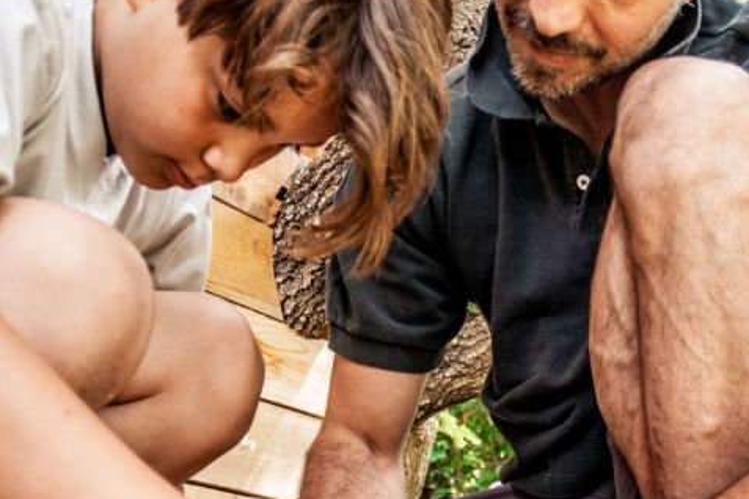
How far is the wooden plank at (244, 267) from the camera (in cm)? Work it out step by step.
Edge pixels: (215, 201), (279, 320)
Physical size ≈ 30.4 cm
Size in the image = √((279 - 215)² + (320 - 201)²) = 135 px
Focal length ≈ 1250 px
Depth = focal length × physical size / size in the image = 1250 × 30.4 / 135 = 281.5 cm
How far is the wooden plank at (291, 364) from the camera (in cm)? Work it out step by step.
Edge pixels: (241, 310), (321, 415)
Physical size ≈ 31.1 cm
Size in the image = √((321 - 241)² + (415 - 310)²) = 132 px
Depth = focal length × physical size / size in the image = 1250 × 31.1 / 132 = 294.5 cm
